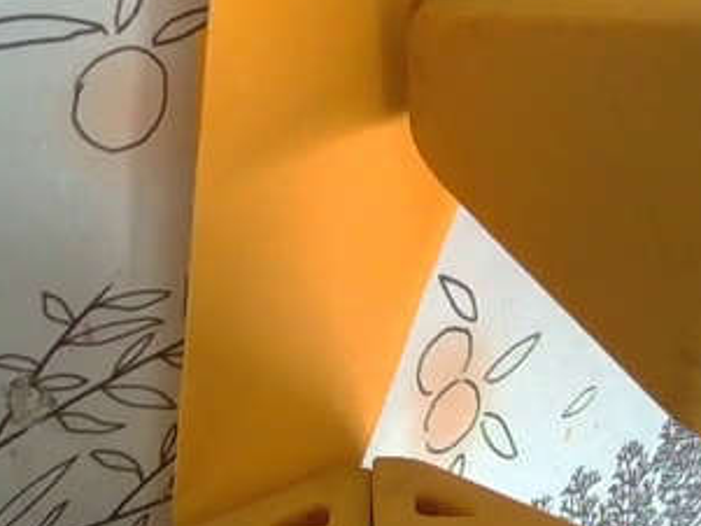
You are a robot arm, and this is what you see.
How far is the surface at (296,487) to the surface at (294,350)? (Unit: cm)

I get 1.3 cm.

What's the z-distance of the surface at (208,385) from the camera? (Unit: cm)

It's 8.3 cm away.

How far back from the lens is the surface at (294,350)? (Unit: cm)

Close to 8.8 cm.

